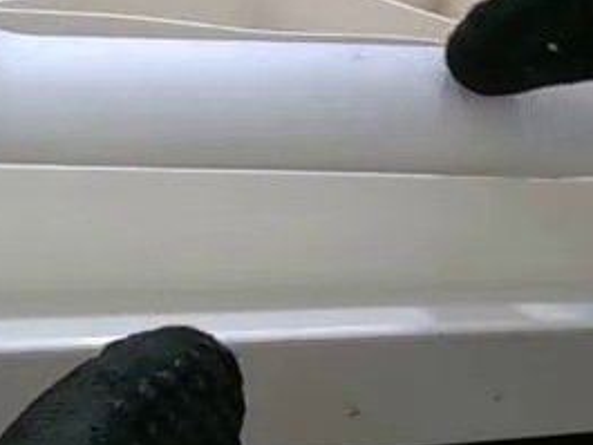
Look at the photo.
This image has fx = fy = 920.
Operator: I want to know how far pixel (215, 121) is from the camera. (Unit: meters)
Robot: It's about 0.192 meters away.
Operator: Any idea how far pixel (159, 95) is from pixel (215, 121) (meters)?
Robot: I get 0.012 meters.
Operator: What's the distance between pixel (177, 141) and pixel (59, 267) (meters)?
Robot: It's about 0.033 meters.
